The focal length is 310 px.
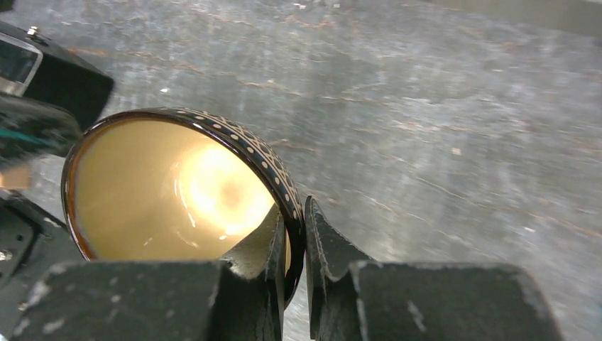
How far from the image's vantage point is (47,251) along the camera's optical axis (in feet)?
0.970

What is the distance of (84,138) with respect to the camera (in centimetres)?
12.1

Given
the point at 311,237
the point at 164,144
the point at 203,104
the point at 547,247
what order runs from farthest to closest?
1. the point at 203,104
2. the point at 547,247
3. the point at 164,144
4. the point at 311,237

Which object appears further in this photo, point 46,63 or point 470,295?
point 46,63

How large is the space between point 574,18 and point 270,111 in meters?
0.255

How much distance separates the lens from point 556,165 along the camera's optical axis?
23.4cm

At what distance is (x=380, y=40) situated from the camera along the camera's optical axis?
0.871 feet

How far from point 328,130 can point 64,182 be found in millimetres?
188

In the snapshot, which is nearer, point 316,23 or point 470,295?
point 470,295

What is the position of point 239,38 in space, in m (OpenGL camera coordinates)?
(-0.056, 0.125, -0.287)

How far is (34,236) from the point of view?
0.294 meters

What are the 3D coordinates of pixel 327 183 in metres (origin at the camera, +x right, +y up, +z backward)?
(0.024, -0.010, -0.260)

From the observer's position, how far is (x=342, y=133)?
26.3cm

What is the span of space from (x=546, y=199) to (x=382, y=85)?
15.4 cm

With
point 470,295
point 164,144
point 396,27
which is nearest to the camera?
point 470,295

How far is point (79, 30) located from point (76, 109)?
0.099 meters

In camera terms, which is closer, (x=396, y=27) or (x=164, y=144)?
(x=164, y=144)

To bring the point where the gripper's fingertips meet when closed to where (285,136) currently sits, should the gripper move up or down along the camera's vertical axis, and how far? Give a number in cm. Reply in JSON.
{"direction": "up", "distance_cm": 4.8}

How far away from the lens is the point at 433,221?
244mm

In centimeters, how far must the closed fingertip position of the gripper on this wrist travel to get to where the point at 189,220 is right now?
6.6

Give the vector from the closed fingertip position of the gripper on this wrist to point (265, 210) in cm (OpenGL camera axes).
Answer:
(-1.7, -0.5, -1.8)

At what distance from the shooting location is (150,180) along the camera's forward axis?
0.522 feet

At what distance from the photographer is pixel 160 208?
166mm

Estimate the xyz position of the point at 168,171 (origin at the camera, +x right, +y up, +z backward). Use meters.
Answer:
(-0.070, 0.000, -0.163)

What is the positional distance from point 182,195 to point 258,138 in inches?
2.65

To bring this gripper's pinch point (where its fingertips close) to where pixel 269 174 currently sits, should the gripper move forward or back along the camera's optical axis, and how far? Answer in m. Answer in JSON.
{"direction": "back", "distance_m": 0.038}

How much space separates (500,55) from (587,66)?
0.204 feet
